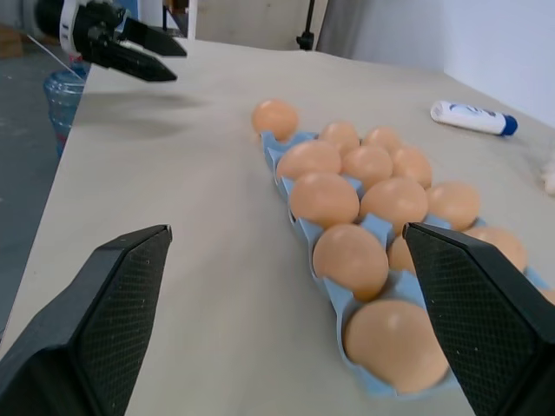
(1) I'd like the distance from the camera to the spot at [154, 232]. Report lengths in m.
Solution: 0.088 m
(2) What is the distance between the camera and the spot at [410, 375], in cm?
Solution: 14.9 cm
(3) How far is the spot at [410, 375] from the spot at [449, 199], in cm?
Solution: 15.0 cm
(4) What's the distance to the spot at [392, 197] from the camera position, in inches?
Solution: 9.4 in
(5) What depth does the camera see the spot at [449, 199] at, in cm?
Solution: 25.5 cm
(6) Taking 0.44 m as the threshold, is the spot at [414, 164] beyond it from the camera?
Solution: No
